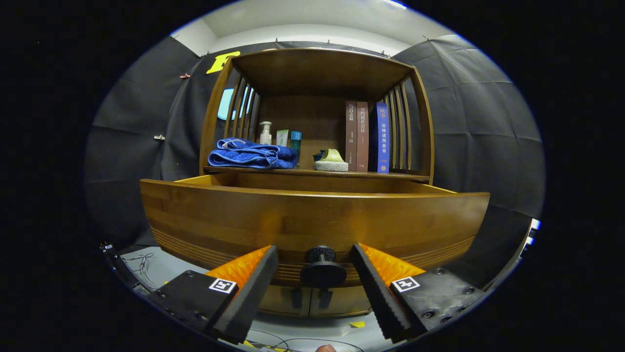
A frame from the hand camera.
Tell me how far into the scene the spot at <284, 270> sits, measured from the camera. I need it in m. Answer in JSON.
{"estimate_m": 0.143}
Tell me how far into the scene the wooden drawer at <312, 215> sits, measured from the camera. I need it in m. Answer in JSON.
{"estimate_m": 0.138}
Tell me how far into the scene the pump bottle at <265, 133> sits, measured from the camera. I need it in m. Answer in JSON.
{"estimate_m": 0.533}
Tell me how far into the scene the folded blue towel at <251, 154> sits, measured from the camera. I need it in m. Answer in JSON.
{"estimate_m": 0.308}
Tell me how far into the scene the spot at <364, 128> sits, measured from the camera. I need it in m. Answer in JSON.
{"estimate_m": 0.479}
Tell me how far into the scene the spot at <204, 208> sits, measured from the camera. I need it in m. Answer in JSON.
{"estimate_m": 0.134}
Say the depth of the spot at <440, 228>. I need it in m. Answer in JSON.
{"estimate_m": 0.147}
